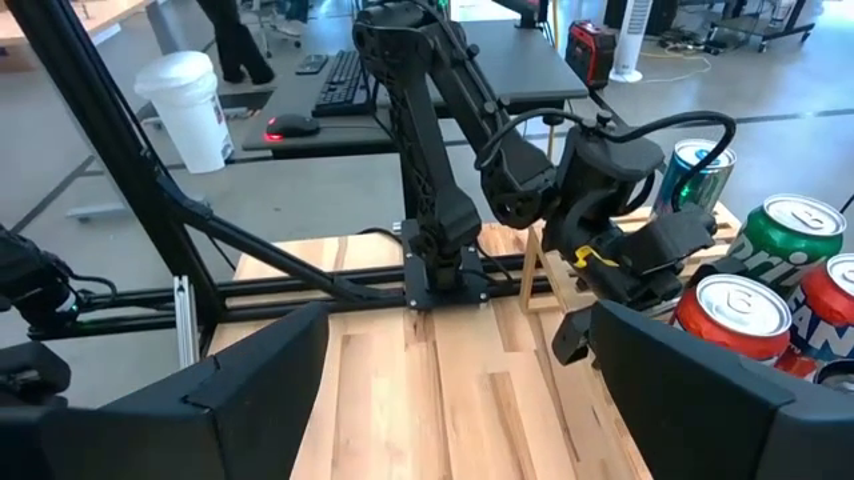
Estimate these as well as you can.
Prompt: If x were measured leftward from the right edge, which of the lid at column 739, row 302 and the image centre would have the higher x, the object or the centre?
Response: the centre

Prompt: If a spotlight crossed the photo starting at the right edge, would it light the lid before or after lighting the centre?
Response: before

